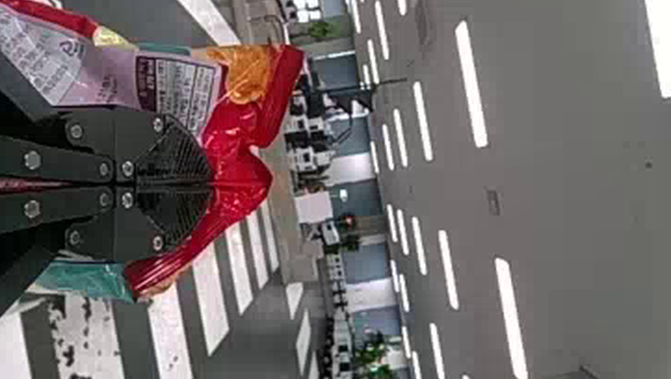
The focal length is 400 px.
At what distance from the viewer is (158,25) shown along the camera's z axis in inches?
124.36

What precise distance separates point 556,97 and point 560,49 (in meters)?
0.306

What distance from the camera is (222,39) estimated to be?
5.152 meters

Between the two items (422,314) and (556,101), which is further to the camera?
(422,314)

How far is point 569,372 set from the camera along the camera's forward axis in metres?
3.077

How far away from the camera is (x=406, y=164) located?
862.9 cm

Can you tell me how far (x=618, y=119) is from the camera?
2.106 metres

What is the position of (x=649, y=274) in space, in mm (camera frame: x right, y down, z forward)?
(1621, 437, 2079)

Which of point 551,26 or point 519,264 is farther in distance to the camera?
point 519,264

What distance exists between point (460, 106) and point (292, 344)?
4.414 m

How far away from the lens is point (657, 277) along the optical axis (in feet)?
6.646

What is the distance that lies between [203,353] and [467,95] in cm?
348.7

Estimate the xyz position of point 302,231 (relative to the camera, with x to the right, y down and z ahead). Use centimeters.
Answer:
(-79.0, 98.3, 951.5)

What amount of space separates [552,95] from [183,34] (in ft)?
10.298

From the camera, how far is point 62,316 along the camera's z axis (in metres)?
1.647

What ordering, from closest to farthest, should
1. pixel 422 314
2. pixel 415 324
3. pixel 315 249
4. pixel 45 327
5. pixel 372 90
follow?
1. pixel 45 327
2. pixel 372 90
3. pixel 315 249
4. pixel 422 314
5. pixel 415 324

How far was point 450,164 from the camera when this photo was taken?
5343mm

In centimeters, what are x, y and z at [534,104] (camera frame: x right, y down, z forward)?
(146.3, -62.4, 295.6)

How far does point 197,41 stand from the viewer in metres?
4.111

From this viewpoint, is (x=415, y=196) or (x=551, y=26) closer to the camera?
(x=551, y=26)

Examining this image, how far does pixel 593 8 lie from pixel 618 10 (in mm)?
186

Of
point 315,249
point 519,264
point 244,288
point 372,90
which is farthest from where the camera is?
point 315,249

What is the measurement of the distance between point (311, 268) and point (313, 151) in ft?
11.786
